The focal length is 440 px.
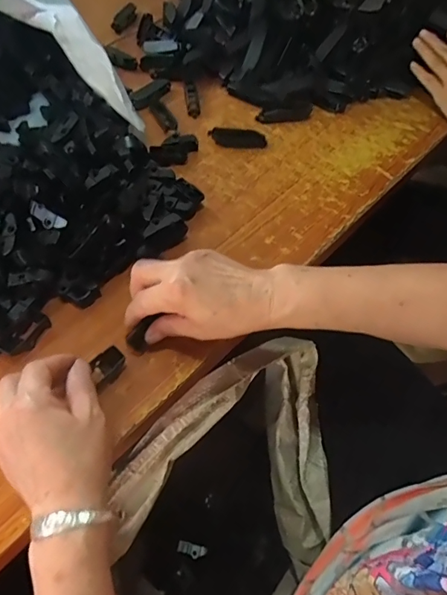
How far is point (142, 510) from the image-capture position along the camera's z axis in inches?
18.79

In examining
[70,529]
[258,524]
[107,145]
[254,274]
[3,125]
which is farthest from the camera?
[258,524]

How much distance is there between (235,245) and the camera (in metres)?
0.494

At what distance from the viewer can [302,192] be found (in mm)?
538

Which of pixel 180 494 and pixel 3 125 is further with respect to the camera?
pixel 180 494

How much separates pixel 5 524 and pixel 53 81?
53.4cm

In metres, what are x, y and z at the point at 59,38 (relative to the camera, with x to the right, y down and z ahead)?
(-0.175, -0.277, 0.467)

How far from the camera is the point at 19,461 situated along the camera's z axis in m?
0.303

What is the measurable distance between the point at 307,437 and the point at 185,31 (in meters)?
0.604

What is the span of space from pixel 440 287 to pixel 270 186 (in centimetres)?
26.3

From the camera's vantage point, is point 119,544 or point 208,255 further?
point 119,544

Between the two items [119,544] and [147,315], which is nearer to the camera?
[147,315]

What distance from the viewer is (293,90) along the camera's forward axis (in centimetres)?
61.1

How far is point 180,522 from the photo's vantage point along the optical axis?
69.0 centimetres

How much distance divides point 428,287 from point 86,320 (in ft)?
1.040

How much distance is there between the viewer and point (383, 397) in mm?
497

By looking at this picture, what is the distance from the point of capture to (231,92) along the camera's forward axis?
63.2 centimetres

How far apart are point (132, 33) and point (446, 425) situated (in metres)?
0.727

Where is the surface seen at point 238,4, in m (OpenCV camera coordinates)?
(0.021, -0.407, 0.606)

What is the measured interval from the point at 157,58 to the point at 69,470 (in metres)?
0.583

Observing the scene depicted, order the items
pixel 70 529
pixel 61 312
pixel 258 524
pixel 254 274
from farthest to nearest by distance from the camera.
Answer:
pixel 258 524 > pixel 61 312 > pixel 254 274 > pixel 70 529

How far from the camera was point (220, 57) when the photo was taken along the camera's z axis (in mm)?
664

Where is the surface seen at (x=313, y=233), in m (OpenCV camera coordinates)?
(0.103, -0.073, 0.501)
